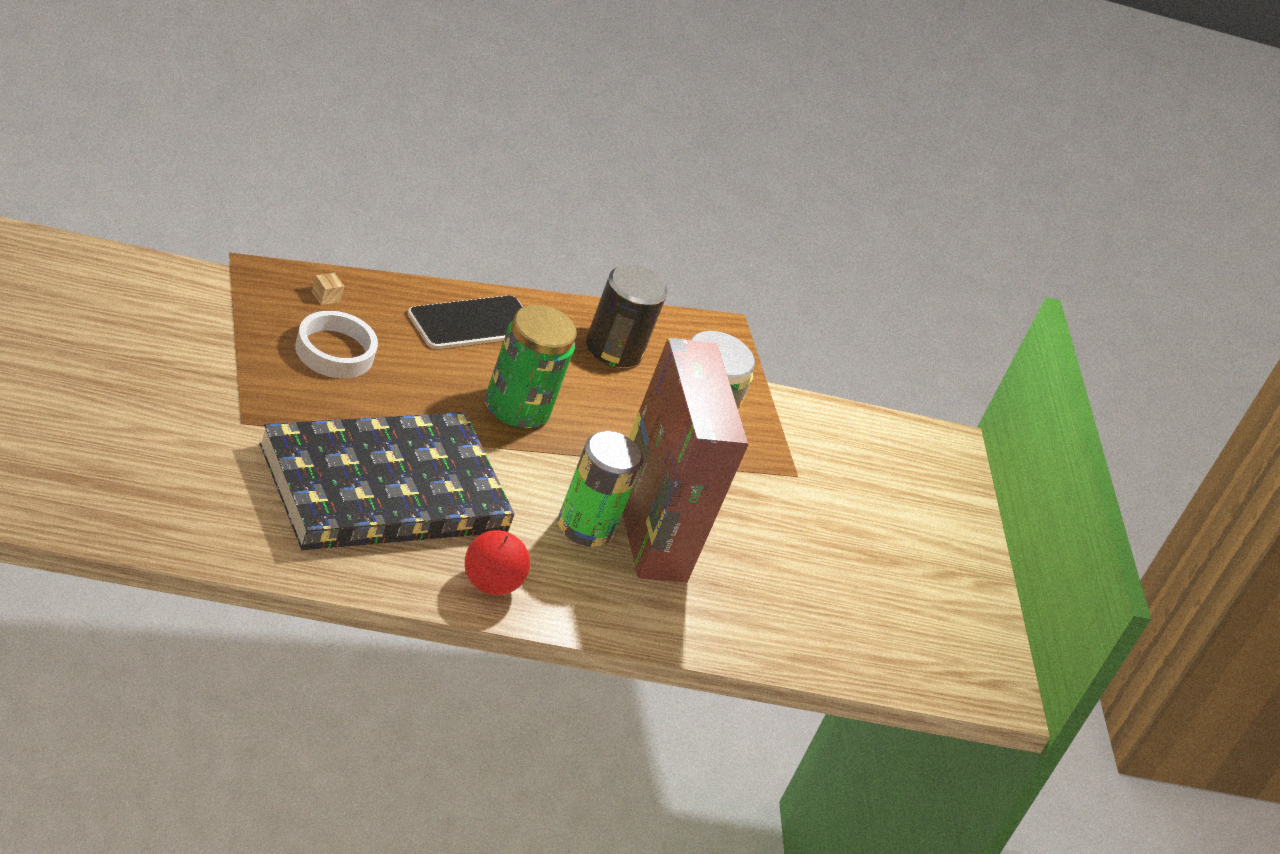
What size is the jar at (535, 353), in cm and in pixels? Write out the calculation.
Real span: about 14.4 cm
Edge pixels: (512, 425), (551, 307)
Span in the image = sqrt((551 - 512)^2 + (425 - 307)^2) = 124 px
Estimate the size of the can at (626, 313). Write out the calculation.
Real span: about 12.6 cm
Edge pixels: (608, 365), (643, 268)
Span in the image = sqrt((643 - 608)^2 + (365 - 268)^2) = 103 px
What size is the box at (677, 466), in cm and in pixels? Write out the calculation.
Real span: about 25.4 cm
Edge pixels: (637, 571), (721, 357)
Span in the image = sqrt((721 - 637)^2 + (571 - 357)^2) = 230 px
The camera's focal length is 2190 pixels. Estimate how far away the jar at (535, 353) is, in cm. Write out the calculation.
Distance from the camera = focal length * real span / span in the image = 2190 * 14.4 / 124 = 254.3 cm
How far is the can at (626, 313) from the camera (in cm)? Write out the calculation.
Distance from the camera = focal length * real span / span in the image = 2190 * 12.6 / 103 = 267.9 cm
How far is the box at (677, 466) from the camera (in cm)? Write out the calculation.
Distance from the camera = focal length * real span / span in the image = 2190 * 25.4 / 230 = 241.9 cm
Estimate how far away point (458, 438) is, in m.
2.46
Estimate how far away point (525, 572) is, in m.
2.31
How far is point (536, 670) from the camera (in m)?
3.37
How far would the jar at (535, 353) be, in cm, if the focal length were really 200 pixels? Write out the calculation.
Distance from the camera = focal length * real span / span in the image = 200 * 14.4 / 124 = 23.2 cm
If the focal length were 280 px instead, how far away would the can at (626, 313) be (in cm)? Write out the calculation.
Distance from the camera = focal length * real span / span in the image = 280 * 12.6 / 103 = 34.3 cm
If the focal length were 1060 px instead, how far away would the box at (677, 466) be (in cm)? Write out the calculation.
Distance from the camera = focal length * real span / span in the image = 1060 * 25.4 / 230 = 117.1 cm
